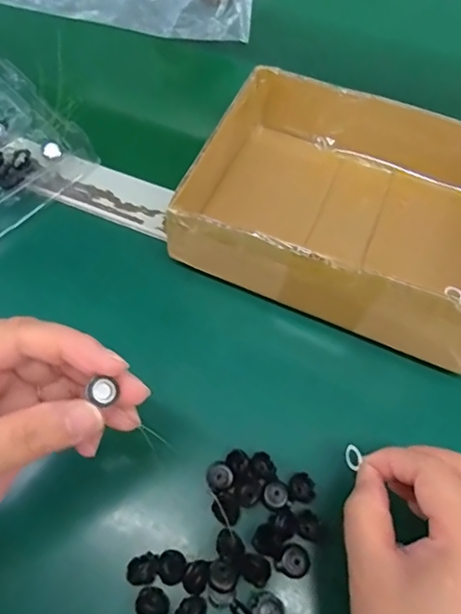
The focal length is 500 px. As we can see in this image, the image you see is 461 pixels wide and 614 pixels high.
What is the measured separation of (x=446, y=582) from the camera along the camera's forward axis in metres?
0.202

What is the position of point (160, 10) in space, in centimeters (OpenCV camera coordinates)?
(-6.8, -28.6, 46.7)

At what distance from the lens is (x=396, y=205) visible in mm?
376

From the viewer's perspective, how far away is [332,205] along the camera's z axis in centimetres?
37.3

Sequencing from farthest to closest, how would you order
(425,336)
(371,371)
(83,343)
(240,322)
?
(240,322) > (371,371) > (425,336) > (83,343)

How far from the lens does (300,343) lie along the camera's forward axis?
0.347 m

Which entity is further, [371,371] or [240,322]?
[240,322]

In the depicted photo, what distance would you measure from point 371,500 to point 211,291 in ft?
0.582

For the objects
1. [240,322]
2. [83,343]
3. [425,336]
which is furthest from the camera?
[240,322]

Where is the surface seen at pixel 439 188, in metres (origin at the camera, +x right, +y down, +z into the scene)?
(0.157, -0.090, 0.384)

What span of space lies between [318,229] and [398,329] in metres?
0.098

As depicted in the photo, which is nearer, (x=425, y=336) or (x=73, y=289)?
(x=425, y=336)

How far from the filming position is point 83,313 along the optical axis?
0.376 meters

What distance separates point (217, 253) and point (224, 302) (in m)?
0.059

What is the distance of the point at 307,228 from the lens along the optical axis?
1.185 feet

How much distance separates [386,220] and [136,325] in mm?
200

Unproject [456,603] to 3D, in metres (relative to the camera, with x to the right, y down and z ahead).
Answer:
(0.084, 0.111, 0.199)

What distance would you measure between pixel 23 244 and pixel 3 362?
0.610ft

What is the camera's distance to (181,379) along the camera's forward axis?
1.272ft

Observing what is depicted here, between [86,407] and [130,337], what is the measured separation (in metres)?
0.198

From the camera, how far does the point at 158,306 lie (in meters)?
0.375

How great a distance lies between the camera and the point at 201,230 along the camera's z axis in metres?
0.300

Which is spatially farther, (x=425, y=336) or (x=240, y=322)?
(x=240, y=322)
